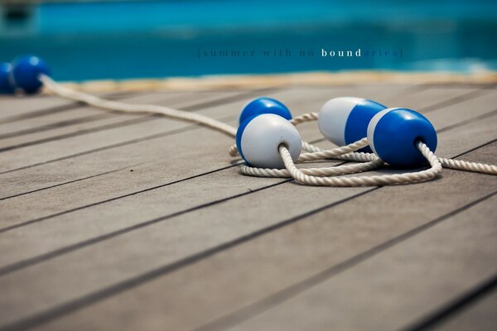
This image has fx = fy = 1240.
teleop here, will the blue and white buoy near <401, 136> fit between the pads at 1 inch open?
nope
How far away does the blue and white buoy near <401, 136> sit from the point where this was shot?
166.3 centimetres
